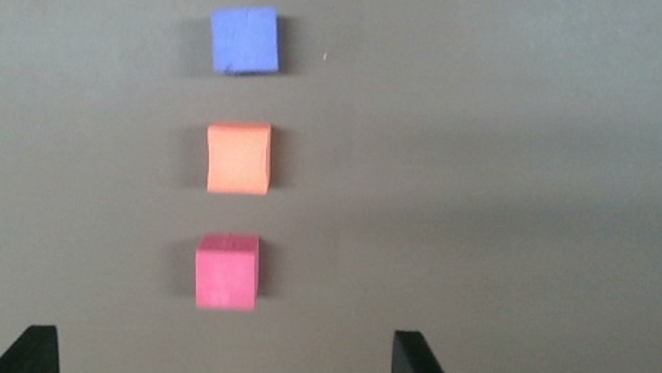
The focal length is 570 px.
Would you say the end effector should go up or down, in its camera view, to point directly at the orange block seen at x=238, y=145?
up
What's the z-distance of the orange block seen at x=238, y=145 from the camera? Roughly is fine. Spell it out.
fifty-six centimetres
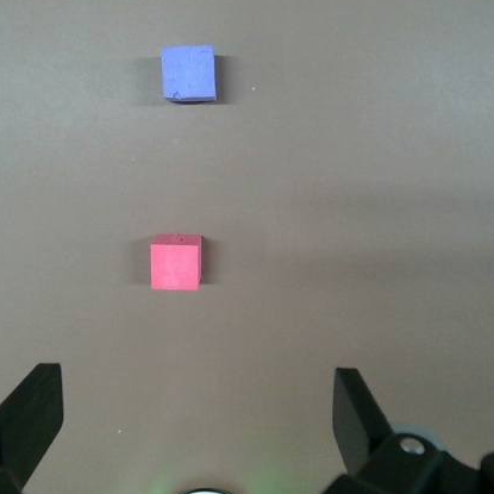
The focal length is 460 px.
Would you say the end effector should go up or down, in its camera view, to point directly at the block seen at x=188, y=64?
up
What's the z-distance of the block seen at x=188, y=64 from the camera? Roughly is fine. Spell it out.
fifty-four centimetres
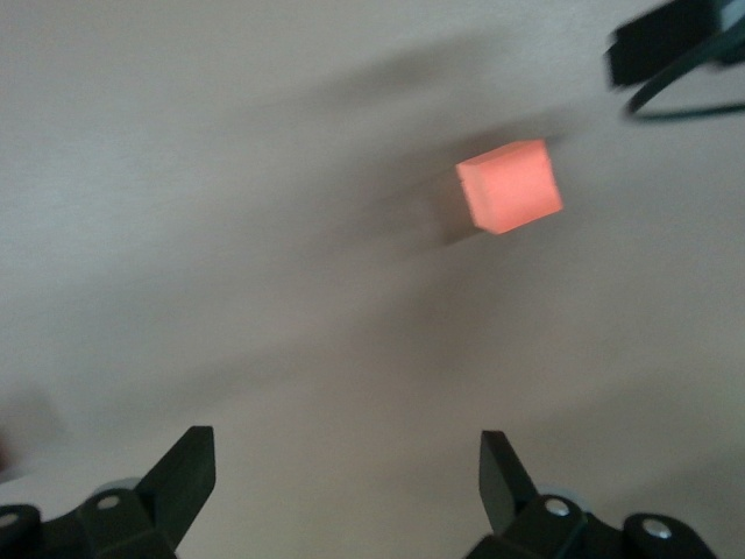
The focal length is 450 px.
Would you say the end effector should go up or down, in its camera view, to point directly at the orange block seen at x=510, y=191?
up
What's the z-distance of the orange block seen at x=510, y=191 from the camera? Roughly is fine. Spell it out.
thirty-seven centimetres
